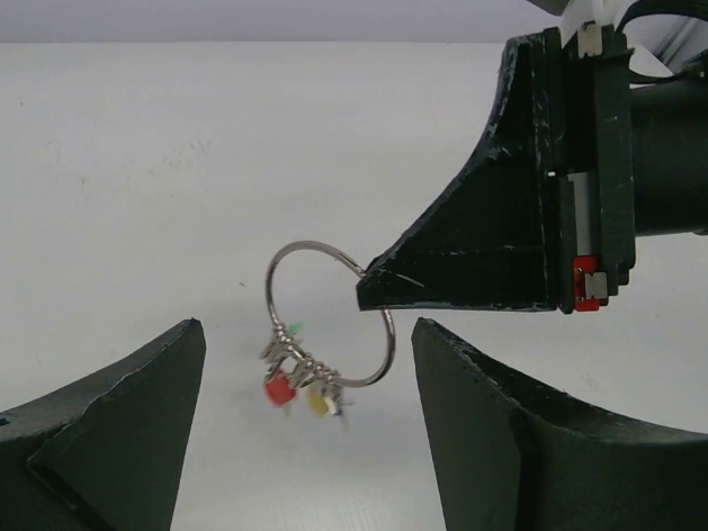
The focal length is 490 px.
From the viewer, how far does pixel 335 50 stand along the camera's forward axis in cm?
74.0

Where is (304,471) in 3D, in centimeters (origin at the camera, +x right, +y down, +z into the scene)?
(-3.9, 16.1, 37.6)

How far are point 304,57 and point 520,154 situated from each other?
60.4 centimetres

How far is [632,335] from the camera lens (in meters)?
0.519

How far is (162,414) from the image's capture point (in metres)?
0.103

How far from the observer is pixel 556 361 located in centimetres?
48.2

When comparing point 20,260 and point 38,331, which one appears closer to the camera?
point 38,331

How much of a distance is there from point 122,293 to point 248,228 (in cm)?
14.1

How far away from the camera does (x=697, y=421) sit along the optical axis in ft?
1.551

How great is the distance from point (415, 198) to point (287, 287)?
200 mm

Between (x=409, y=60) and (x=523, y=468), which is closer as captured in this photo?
(x=523, y=468)

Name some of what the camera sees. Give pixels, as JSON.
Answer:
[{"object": "keyring", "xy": [270, 288]}]

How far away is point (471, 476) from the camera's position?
0.097 metres

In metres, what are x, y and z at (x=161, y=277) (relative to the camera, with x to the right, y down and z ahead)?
(-0.185, 0.011, 0.455)

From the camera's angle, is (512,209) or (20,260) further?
(20,260)

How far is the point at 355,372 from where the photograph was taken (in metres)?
0.434

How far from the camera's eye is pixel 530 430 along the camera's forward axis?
0.072 m

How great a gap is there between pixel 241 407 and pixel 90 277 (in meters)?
0.193
